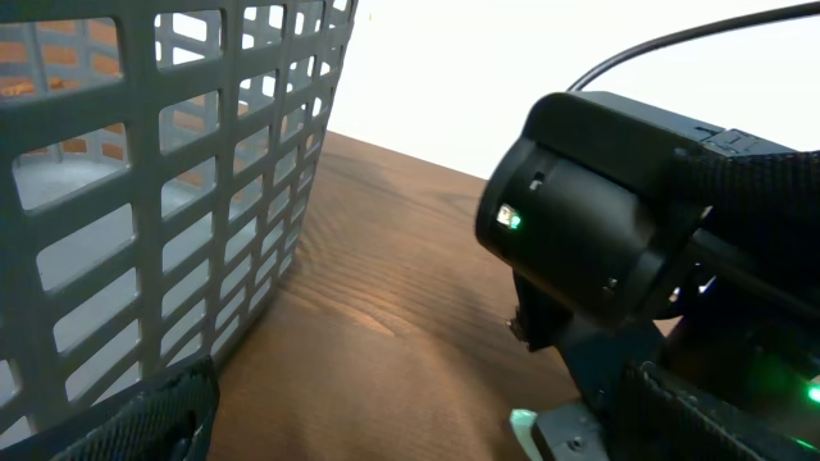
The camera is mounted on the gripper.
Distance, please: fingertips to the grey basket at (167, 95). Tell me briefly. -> 0.095 m from the fingertips.
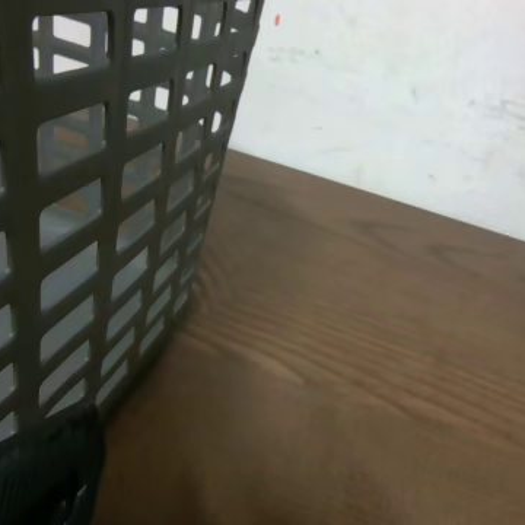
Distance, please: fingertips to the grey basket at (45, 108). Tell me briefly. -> 0.095 m from the fingertips.
